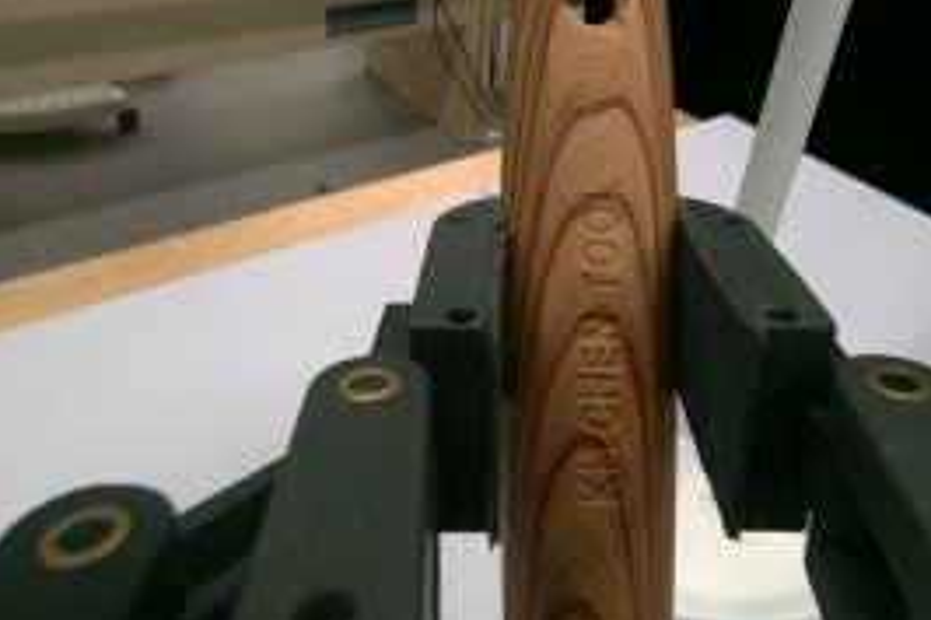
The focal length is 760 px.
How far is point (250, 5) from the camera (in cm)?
150.1
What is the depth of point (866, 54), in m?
1.302
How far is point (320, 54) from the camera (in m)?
2.465
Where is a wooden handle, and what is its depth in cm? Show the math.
Location: (586, 155)
Opposite edges: (509, 231), (670, 231)
Size in pixels = 670 - 509 = 161 px
Actual size ≈ 2.0 cm
Depth = focal length × actual size / size in pixels = 760 × 2.0 / 161 = 9.4 cm
